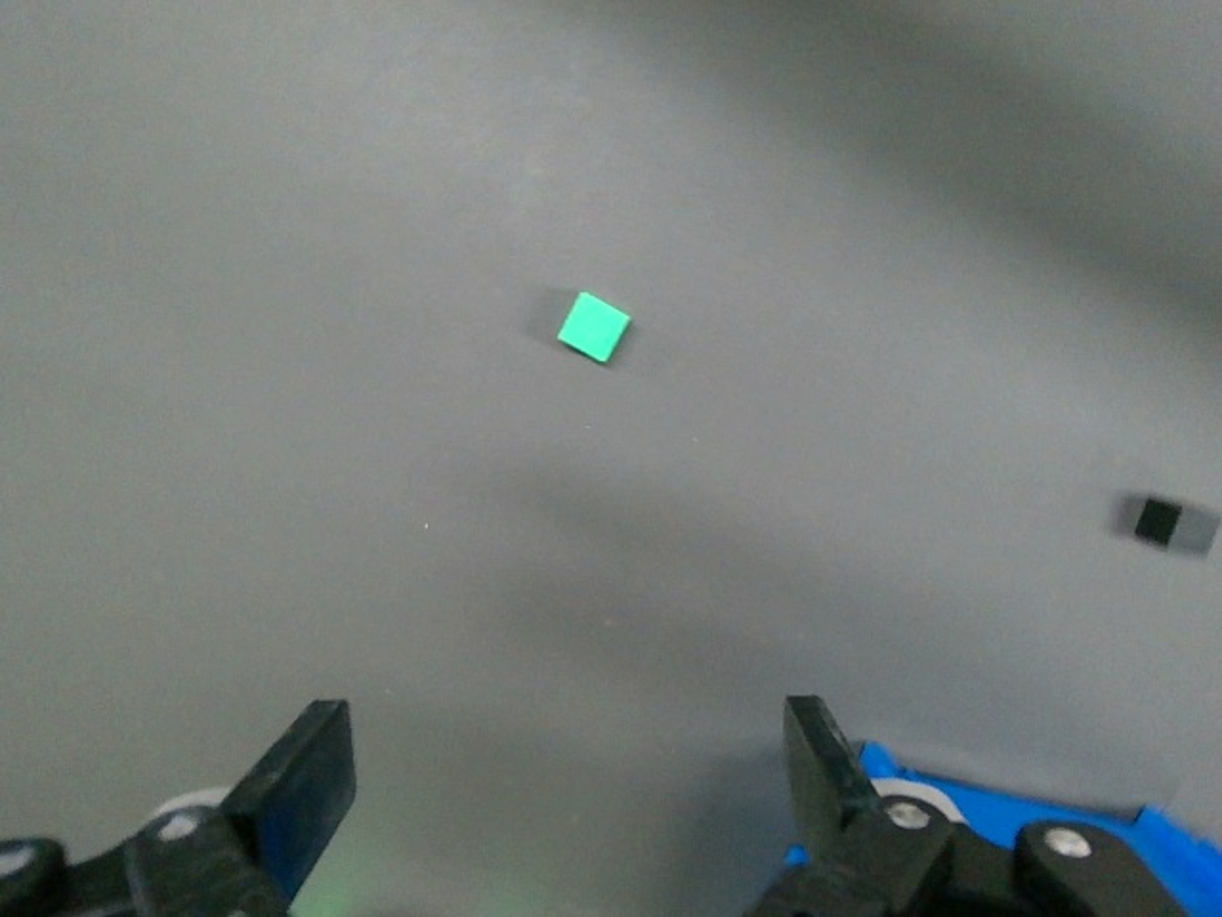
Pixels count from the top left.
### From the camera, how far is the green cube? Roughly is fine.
20 inches.

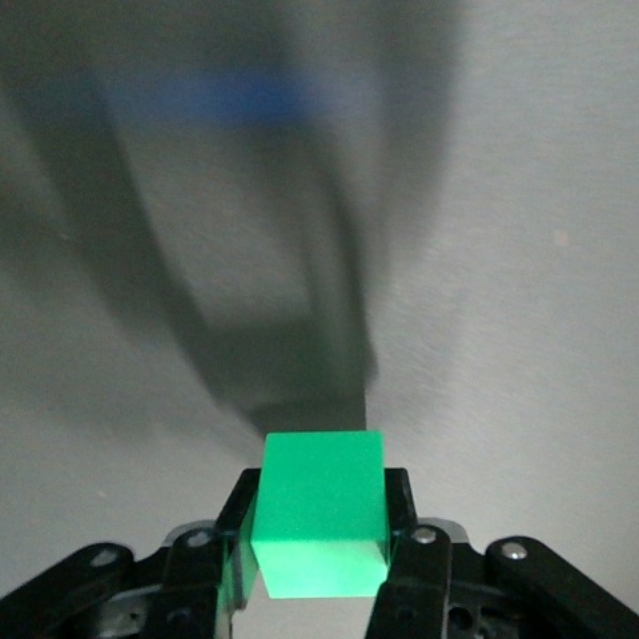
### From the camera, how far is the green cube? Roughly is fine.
5 inches.

